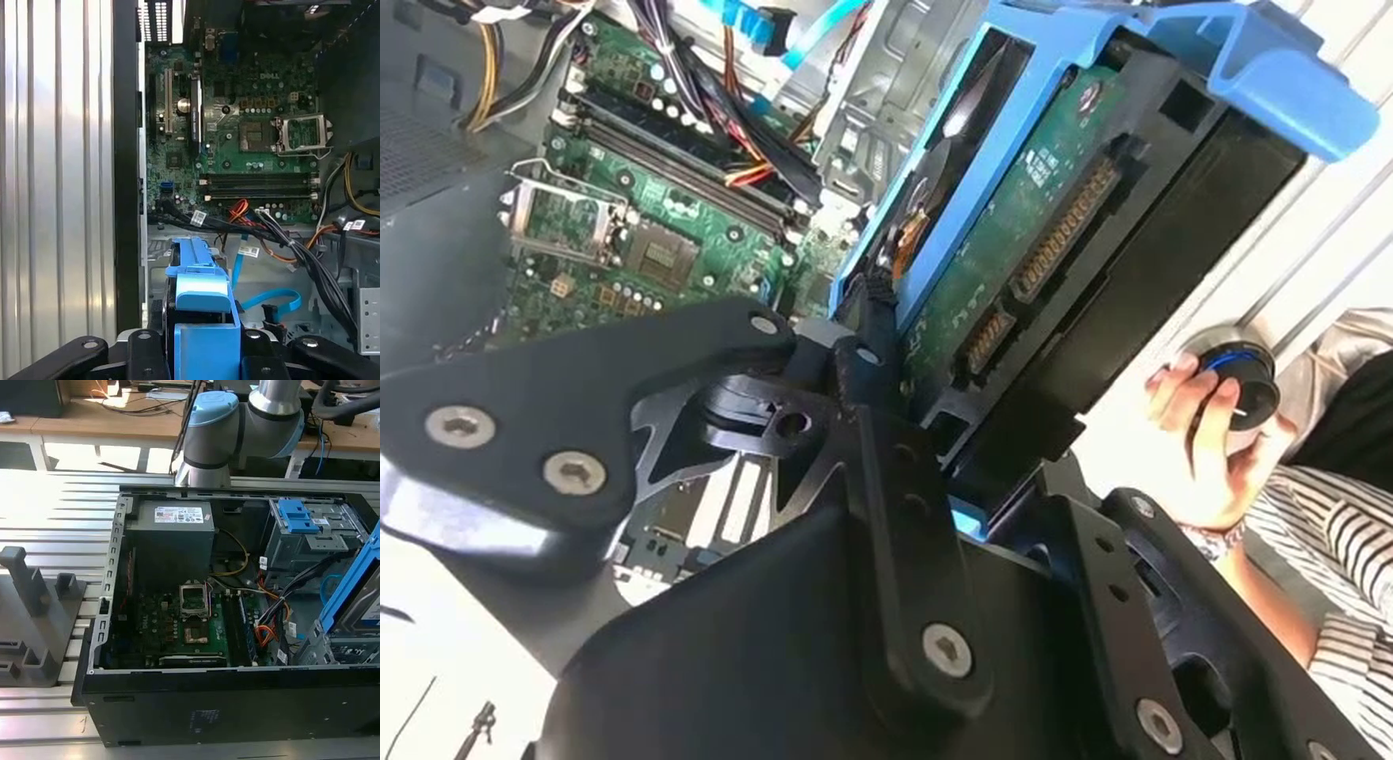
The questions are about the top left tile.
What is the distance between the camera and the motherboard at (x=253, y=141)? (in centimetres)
About 43.2 cm
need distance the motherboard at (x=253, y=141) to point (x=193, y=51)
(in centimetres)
About 14.9 cm
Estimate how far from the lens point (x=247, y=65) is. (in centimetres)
About 43.7 cm
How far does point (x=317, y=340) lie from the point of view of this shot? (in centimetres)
About 11.2 cm
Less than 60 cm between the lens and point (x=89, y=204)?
Yes
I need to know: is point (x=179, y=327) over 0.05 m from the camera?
Yes
